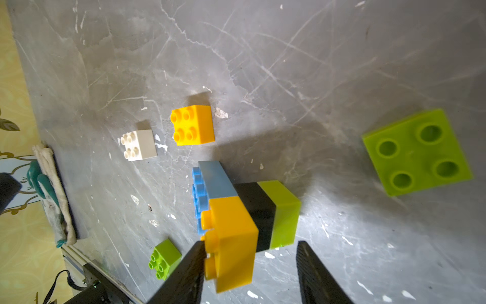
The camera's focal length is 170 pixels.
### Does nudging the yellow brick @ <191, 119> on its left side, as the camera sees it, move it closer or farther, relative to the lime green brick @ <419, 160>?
Closer.

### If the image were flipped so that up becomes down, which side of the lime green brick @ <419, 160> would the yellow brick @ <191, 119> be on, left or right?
Left.

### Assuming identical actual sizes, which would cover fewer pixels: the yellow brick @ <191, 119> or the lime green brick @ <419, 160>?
The yellow brick.

